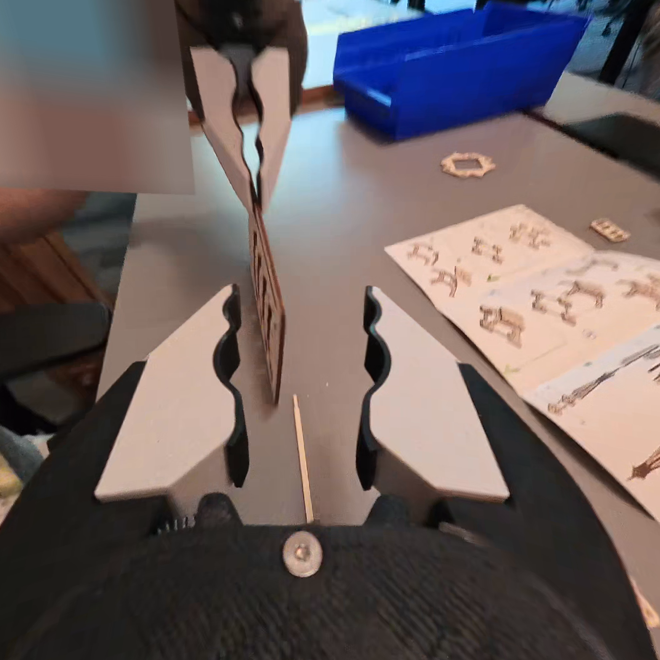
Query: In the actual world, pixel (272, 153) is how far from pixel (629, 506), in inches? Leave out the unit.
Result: 11.5
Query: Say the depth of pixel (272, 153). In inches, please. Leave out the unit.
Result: 8.9
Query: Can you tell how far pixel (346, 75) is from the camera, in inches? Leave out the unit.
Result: 21.7
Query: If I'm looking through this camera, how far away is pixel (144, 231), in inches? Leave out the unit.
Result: 14.8
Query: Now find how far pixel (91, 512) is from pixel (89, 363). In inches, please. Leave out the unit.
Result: 40.4
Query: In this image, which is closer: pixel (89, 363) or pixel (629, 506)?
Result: pixel (629, 506)
